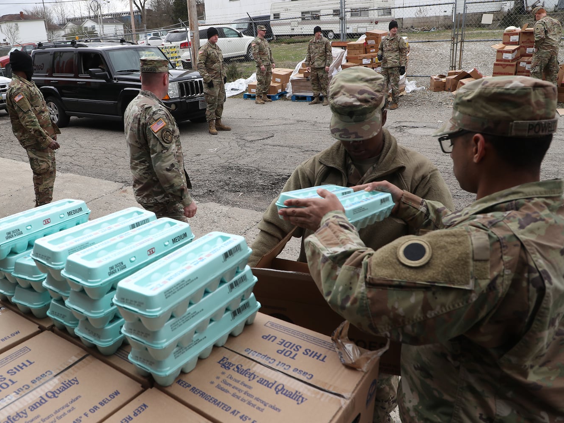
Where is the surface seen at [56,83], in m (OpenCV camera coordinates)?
(-5.59, -3.18, 11.12)

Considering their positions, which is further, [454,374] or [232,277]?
[232,277]

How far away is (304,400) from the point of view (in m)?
1.46

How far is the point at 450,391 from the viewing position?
1390mm

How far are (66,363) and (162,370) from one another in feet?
1.49

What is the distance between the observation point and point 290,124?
1052 centimetres

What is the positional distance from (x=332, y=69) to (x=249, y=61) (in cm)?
932

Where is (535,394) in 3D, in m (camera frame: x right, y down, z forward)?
(0.73, 0.53, 1.29)

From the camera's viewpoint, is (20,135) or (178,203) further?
(20,135)

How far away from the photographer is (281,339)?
5.73 ft

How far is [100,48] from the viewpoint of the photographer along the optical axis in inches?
408

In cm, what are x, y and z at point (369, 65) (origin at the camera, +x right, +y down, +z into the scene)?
(246, -411, 1264)

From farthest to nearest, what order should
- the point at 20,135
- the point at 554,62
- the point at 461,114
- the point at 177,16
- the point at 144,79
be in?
the point at 177,16 > the point at 554,62 > the point at 20,135 > the point at 144,79 > the point at 461,114

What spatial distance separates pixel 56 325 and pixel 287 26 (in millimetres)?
25972

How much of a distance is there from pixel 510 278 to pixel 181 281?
953mm

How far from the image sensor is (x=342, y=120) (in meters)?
2.14

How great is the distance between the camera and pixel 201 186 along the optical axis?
6899 mm

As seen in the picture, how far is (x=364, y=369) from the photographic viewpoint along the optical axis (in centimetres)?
156

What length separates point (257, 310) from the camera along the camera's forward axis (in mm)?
1809

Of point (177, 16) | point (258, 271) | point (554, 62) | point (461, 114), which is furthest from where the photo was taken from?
point (177, 16)

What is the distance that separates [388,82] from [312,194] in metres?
11.6

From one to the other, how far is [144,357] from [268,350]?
1.48ft

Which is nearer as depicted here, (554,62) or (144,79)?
(144,79)
